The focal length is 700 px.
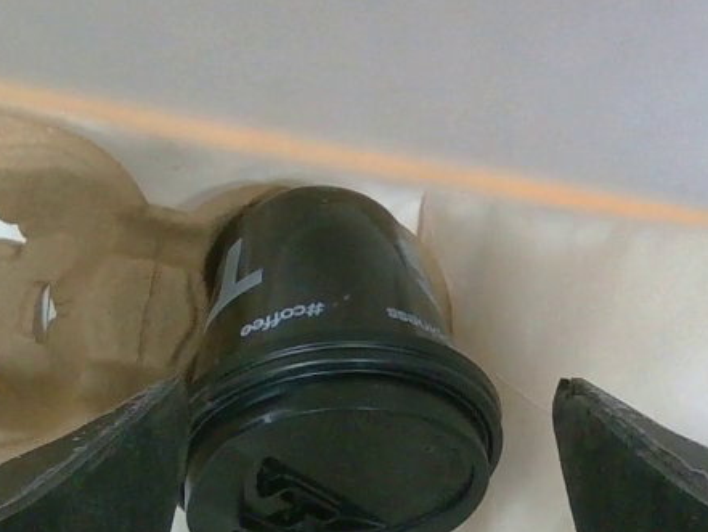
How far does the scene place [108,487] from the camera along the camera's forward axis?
0.333 ft

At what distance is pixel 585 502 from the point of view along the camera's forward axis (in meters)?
0.121

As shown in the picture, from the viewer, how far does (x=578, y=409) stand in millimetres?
125

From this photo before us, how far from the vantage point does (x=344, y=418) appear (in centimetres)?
14.5

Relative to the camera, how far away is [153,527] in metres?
0.120

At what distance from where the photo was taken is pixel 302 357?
14.7 cm

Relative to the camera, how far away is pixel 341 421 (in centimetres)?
14.5

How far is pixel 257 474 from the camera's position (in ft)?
0.499
